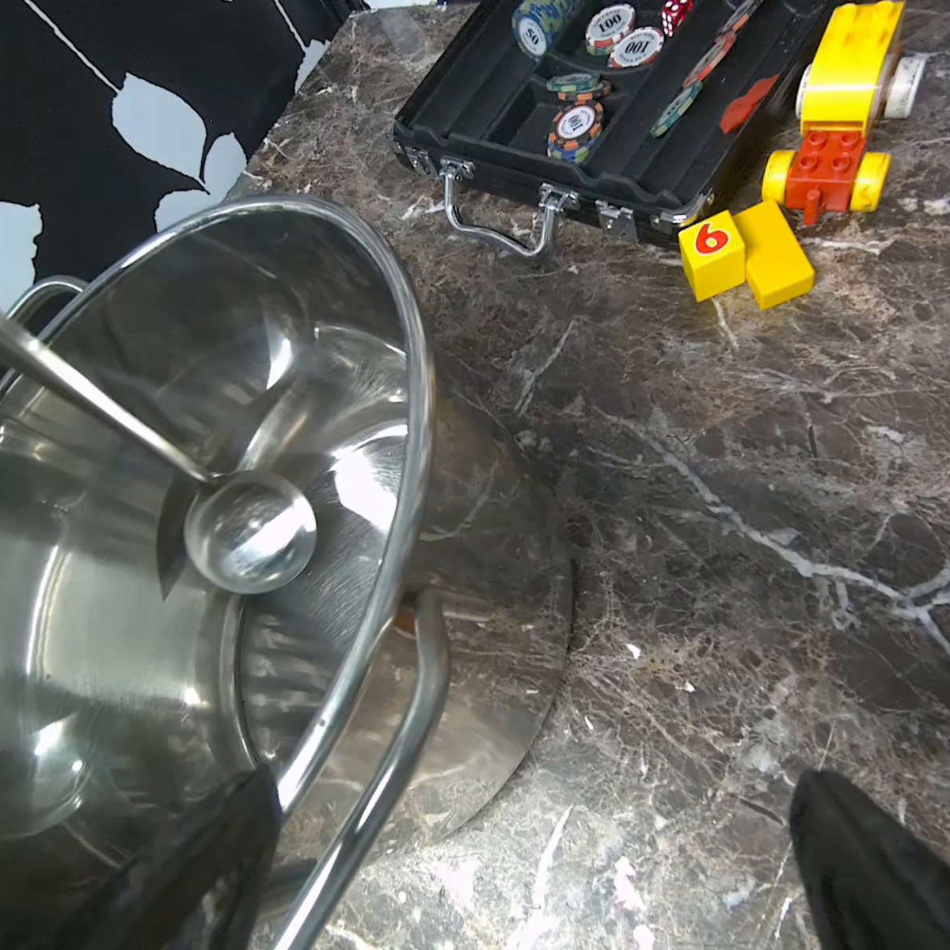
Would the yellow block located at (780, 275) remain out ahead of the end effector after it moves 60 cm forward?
no
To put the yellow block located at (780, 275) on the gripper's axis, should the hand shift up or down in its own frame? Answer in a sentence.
In the tool frame, pointing straight at the yellow block located at (780, 275) requires the gripper to move up.
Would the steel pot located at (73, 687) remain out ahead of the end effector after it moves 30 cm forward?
no
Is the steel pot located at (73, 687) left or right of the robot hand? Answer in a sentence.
The steel pot located at (73, 687) lies to the gripper's left.
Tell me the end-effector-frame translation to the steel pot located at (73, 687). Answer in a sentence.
The hand-frame displacement from the fingertips to the steel pot located at (73, 687) is 22.9 cm to the left, 11.3 cm down and 13.2 cm forward.
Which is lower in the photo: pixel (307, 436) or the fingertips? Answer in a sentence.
In the photo, the fingertips appear lower than pixel (307, 436).
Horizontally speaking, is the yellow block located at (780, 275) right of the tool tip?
yes
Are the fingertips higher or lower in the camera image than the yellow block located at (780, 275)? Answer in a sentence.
The fingertips are lower in the camera image.
